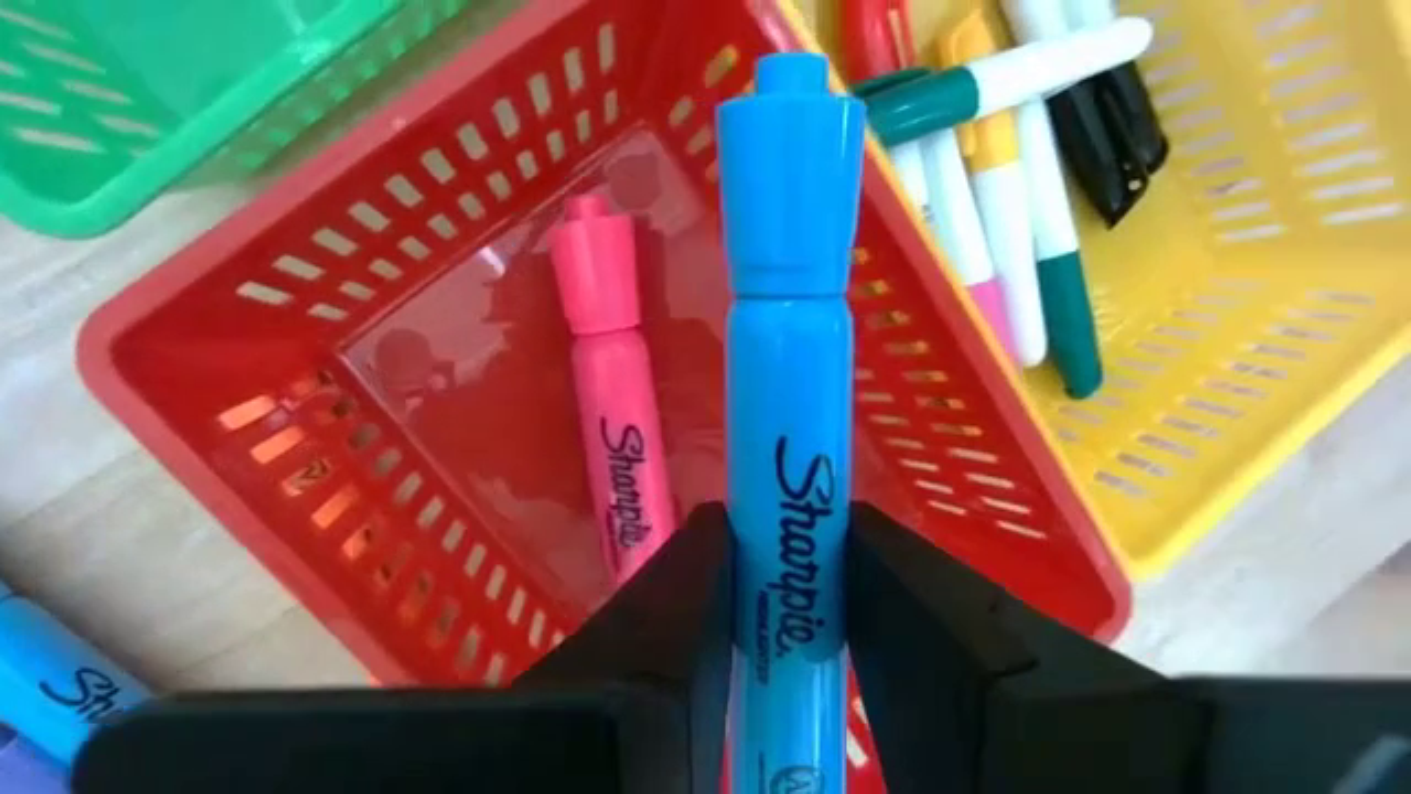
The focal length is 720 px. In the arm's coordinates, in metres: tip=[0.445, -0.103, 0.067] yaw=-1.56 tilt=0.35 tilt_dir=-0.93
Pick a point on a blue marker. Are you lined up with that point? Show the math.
Blue marker: pixel (788, 331)
Going straight down, the gripper lands at: (670, 440)
Error right in the image ≈ -0.009 m (as if seen from straight overhead; perspective puts the point's pixel right of the landing spot)
Error up in the image ≈ 0.031 m
Image right, in the arm's axes = (cos(yaw), sin(yaw)) = (cos(-1.56), sin(-1.56)) = (0.011, -1.000)
Image up, in the arm's axes = (-sin(yaw), cos(yaw)) = (1.000, 0.011)
Move = error right × image right + error up × image up = -0.009 × (0.011, -1.000) + 0.031 × (1.000, 0.011) = (0.031, 0.009) m
New position = tip + move = (0.445, -0.103) + (0.031, 0.009) = (0.476, -0.094) m
Distance to move = √(0.031² + 0.009²) = 0.032 m
Lined up (within 0.02 m)? 0.032 ≥ 0.02, so no
